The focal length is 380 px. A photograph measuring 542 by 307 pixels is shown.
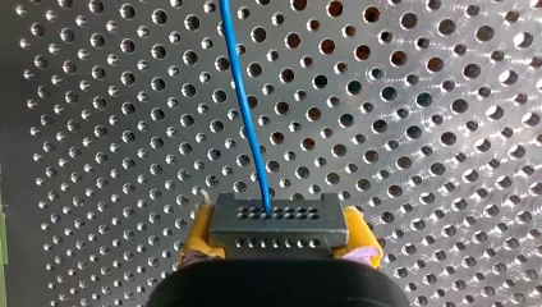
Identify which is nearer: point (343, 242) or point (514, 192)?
point (343, 242)

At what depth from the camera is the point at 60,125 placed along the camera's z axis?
268 millimetres

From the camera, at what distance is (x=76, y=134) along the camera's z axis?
269 millimetres

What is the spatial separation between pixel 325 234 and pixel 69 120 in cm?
22.3

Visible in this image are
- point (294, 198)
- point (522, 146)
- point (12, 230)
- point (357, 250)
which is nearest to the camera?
point (357, 250)

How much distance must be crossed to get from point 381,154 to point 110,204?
0.20m

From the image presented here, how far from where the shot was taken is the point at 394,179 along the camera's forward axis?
244 mm

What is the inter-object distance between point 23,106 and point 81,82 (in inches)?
1.98

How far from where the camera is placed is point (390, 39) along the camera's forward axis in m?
0.21

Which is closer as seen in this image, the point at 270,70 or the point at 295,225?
the point at 295,225

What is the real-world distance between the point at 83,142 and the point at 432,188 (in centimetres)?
23.7

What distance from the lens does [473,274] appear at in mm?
262

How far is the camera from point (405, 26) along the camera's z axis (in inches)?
8.34

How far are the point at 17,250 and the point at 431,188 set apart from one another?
32.7 cm

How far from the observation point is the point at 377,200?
0.26m

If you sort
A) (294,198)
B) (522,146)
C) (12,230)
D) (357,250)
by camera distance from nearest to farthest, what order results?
(357,250), (522,146), (294,198), (12,230)

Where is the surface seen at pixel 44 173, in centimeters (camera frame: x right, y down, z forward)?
(-16.9, 0.7, 28.6)

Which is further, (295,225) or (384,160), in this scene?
(384,160)

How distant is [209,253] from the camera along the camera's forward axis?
0.11m

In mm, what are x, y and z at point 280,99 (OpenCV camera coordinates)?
(5, -40, 236)

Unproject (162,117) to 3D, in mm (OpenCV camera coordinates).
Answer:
(-74, -32, 258)

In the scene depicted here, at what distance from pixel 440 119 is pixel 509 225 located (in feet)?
0.28

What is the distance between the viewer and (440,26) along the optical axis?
0.21m
